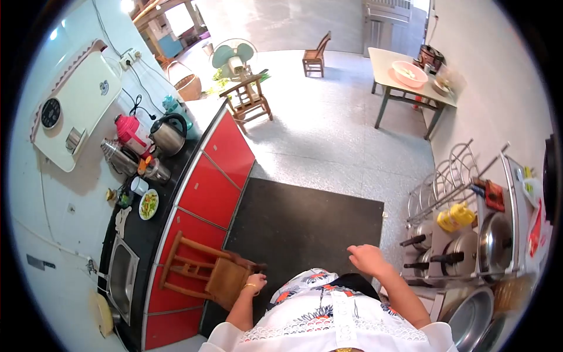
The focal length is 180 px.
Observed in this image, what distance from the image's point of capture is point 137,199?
2.442 feet

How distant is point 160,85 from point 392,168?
74.47 inches

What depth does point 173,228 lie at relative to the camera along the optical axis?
2.563 ft

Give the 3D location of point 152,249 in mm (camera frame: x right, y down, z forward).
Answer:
(-620, 334, 641)

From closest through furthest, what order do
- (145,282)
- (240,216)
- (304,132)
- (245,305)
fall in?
(245,305), (145,282), (240,216), (304,132)

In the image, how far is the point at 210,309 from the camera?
3.452ft

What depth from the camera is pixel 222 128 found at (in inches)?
41.19

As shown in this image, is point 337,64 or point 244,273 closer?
point 244,273

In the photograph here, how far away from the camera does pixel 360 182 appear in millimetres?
1327

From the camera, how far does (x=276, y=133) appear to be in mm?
1660

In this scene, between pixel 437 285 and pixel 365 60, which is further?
pixel 365 60

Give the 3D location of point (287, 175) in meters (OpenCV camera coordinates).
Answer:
(0.035, -0.032, 1.456)

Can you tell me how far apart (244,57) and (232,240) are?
144.3 centimetres

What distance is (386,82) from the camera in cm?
101.7

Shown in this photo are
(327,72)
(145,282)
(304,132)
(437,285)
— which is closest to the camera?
(145,282)

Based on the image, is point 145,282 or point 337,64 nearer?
point 145,282

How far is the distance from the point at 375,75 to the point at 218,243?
1696mm

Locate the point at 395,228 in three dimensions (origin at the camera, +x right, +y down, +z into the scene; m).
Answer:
(0.831, 0.368, 1.113)

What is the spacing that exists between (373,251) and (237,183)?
1.105 m

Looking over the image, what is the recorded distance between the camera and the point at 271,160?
5.017 feet

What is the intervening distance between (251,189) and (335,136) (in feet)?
2.896

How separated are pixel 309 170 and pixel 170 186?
3.400 ft

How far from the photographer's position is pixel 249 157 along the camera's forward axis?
1444 millimetres
